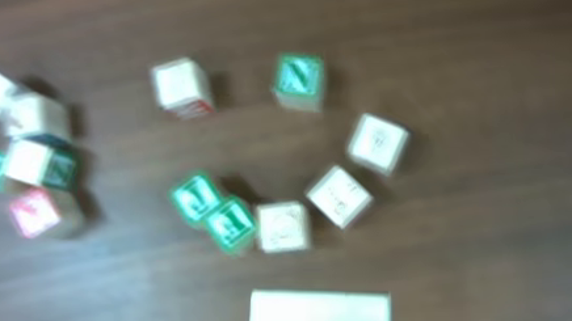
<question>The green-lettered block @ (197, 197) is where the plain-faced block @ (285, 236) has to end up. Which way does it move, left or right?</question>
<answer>Left.</answer>
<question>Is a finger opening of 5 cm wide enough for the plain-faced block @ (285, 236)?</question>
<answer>Yes.</answer>
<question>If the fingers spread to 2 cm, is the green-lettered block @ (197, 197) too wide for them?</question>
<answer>Yes.</answer>
